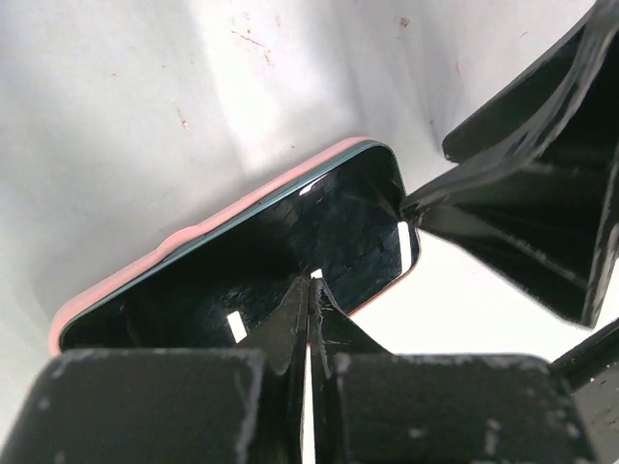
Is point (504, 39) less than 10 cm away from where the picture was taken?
nope

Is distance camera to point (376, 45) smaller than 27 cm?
yep

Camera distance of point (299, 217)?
15.2 cm

